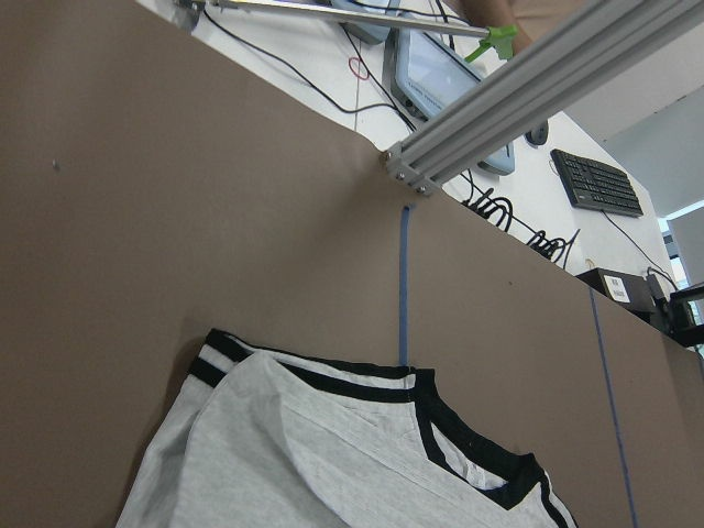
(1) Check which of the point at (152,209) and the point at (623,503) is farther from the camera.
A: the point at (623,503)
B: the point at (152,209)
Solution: A: the point at (623,503)
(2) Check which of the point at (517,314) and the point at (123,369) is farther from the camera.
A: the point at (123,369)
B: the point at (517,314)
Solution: B: the point at (517,314)
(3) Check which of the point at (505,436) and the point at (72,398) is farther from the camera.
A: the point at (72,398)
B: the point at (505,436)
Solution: B: the point at (505,436)
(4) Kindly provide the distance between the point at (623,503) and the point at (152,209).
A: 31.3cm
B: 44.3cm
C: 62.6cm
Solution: C: 62.6cm
